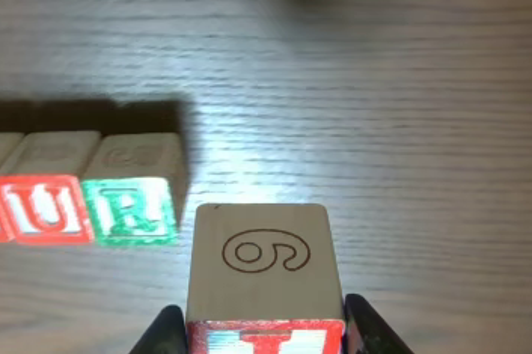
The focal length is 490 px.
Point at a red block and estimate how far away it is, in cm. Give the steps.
Location: (41, 199)
Endpoints: (5, 210), (85, 210)
Apparent size = 85 - 5 = 80 px
Actual size ≈ 2.8 cm
Depth = focal length × actual size / apparent size = 490 × 2.8 / 80 = 17.1 cm
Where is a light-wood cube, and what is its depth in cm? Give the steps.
Location: (134, 177)
Endpoints: (134, 134), (134, 244)
Apparent size = 244 - 134 = 110 px
Actual size ≈ 4.0 cm
Depth = focal length × actual size / apparent size = 490 × 4.0 / 110 = 17.8 cm
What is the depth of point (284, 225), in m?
0.11
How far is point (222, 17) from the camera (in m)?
0.16
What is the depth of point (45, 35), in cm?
16.7
